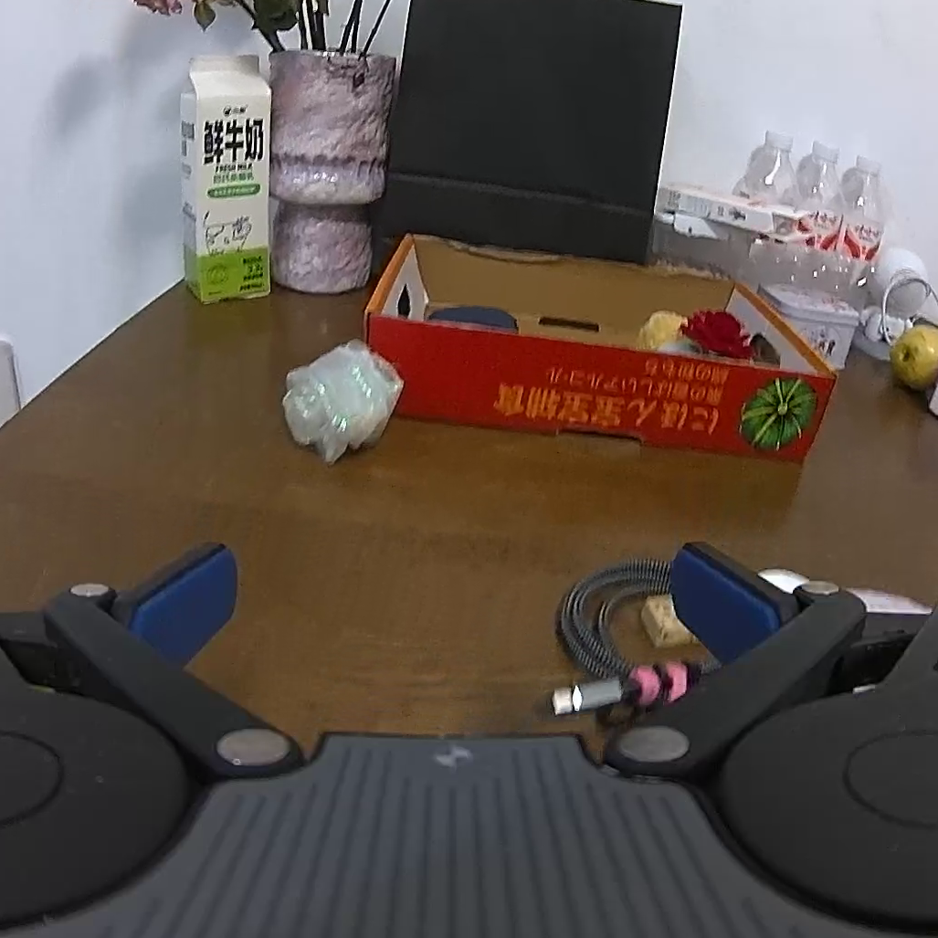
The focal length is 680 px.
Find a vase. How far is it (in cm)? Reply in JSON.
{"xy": [329, 99], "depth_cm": 57.5}
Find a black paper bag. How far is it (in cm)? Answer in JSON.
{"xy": [532, 107], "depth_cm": 58.4}
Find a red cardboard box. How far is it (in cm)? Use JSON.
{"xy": [573, 371], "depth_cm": 42.9}
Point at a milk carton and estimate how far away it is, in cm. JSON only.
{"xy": [227, 99], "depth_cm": 54.7}
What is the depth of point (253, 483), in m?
0.37
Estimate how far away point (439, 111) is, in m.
0.59
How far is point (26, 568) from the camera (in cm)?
27.6
